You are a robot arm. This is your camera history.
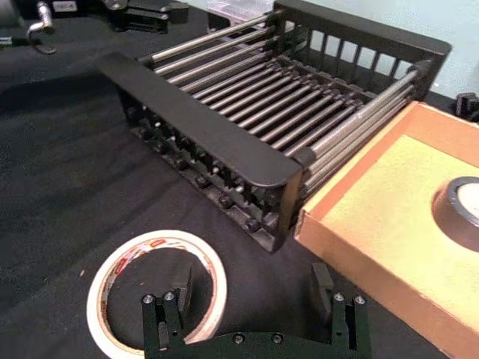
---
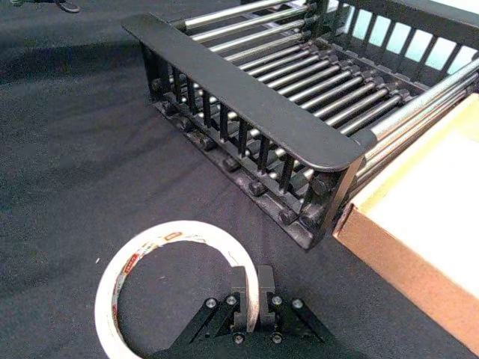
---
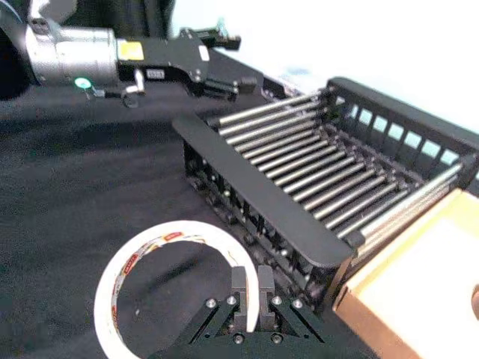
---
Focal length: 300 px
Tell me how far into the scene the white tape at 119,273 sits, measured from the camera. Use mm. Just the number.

172

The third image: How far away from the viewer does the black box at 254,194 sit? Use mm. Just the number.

224

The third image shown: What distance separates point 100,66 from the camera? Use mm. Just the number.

297

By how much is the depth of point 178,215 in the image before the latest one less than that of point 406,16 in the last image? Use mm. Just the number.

190

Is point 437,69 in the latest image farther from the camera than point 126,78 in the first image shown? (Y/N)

Y

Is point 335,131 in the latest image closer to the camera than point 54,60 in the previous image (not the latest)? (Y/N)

N

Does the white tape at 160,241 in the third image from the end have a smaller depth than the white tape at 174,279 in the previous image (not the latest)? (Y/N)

N

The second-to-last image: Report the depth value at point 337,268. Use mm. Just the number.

192

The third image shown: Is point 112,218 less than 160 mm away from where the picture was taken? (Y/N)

N

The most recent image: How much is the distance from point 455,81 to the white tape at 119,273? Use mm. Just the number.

455

